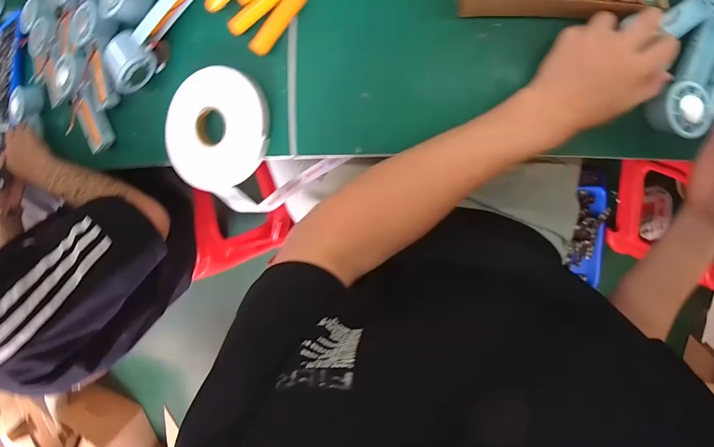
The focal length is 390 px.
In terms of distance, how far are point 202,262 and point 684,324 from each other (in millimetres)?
1698

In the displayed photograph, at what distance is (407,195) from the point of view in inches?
11.67

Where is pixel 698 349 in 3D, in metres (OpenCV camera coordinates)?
(1.280, 0.532, 0.991)

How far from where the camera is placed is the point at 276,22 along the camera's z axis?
35.7 cm

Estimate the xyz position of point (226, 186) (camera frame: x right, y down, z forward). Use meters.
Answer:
(-0.151, -0.039, 0.424)

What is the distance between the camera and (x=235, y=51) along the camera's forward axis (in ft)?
1.260

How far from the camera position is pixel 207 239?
0.862 m

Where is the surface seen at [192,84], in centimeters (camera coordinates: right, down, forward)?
(-19.5, -15.1, 39.2)

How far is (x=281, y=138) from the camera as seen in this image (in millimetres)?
406

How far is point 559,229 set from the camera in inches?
19.11

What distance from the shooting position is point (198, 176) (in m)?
0.425

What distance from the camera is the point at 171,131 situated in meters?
0.414

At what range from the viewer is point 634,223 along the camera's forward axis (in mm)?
839

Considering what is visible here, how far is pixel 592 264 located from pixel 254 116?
107.7 centimetres

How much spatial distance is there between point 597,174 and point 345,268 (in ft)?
3.426
